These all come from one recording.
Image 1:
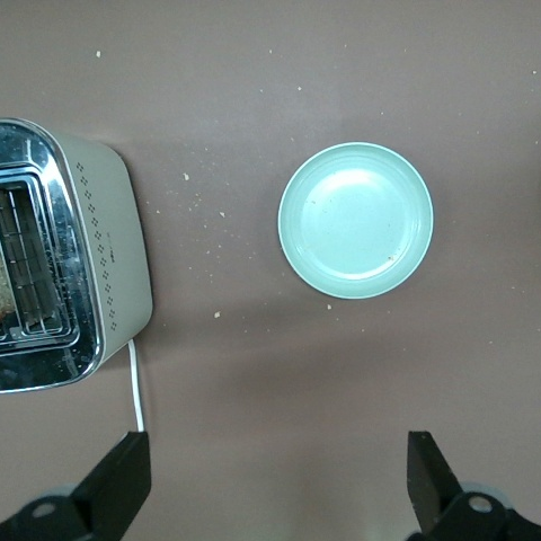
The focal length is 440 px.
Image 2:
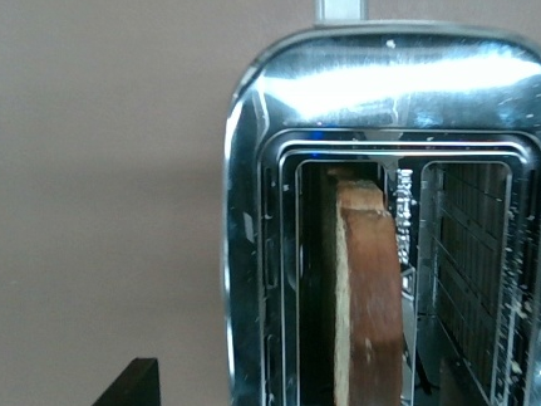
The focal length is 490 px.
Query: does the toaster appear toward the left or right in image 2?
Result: right
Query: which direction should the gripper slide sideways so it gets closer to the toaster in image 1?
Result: left
